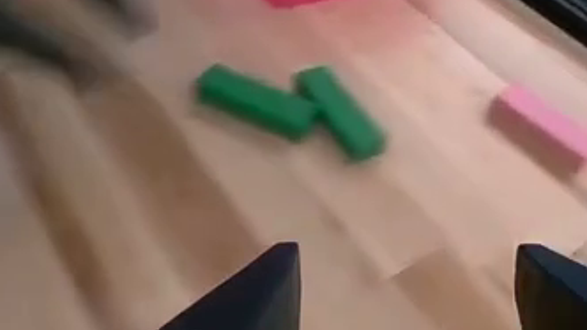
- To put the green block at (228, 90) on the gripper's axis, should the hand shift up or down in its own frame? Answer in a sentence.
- It's down.
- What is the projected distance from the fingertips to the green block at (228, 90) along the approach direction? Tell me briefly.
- 250 millimetres more.
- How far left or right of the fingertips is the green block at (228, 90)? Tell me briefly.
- Estimate: 97 millimetres to the left.
